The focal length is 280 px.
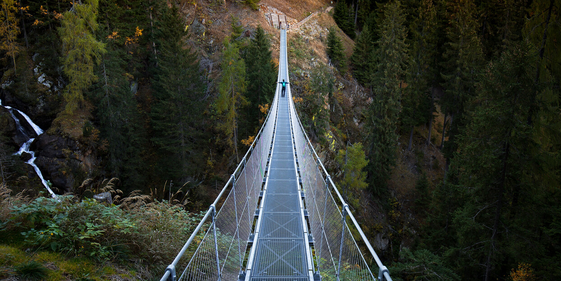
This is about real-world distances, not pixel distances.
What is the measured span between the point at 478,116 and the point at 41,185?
17888 mm

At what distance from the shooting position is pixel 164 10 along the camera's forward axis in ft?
59.8

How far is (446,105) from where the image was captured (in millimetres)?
19647

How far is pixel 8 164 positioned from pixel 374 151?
60.9 feet

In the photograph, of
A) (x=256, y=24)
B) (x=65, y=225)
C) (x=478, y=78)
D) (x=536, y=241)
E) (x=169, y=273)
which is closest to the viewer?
(x=169, y=273)

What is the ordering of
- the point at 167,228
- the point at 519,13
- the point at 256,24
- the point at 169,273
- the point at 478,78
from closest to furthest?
1. the point at 169,273
2. the point at 167,228
3. the point at 478,78
4. the point at 519,13
5. the point at 256,24

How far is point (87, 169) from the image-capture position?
49.2ft

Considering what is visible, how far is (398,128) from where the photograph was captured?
23.5 m

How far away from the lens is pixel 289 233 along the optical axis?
4640 millimetres

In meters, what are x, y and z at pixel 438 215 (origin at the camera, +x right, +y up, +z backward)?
(7.84, -3.69, -14.03)

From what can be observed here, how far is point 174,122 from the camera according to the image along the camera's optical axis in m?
16.9

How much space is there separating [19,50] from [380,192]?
22.9 metres

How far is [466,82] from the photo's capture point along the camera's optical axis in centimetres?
1763

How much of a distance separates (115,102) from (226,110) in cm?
621

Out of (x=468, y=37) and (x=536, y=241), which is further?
(x=468, y=37)

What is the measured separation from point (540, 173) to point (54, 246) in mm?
10502

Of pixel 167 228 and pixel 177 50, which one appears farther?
pixel 177 50

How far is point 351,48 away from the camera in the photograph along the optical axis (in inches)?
1120

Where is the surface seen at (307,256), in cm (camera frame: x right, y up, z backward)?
(38, -163, -399)

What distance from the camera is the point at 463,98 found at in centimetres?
1831

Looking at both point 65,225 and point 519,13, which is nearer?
point 65,225

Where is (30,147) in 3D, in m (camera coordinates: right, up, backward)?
(-12.63, -0.34, -14.22)

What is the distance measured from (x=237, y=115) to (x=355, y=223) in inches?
605
